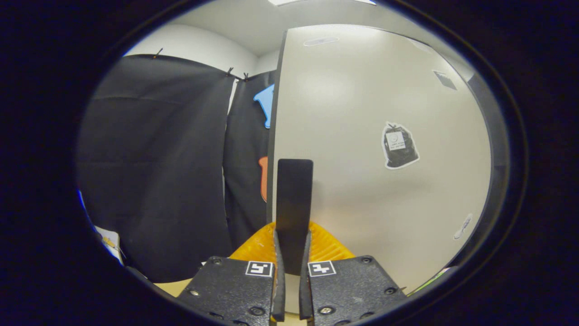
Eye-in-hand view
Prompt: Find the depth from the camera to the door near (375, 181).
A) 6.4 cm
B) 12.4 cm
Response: B

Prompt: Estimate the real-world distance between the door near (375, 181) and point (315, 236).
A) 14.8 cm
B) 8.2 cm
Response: B

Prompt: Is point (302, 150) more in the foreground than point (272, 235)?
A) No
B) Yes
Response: A

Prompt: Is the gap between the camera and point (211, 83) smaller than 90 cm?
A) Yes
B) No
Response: A

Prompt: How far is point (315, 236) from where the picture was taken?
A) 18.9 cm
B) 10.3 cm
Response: B

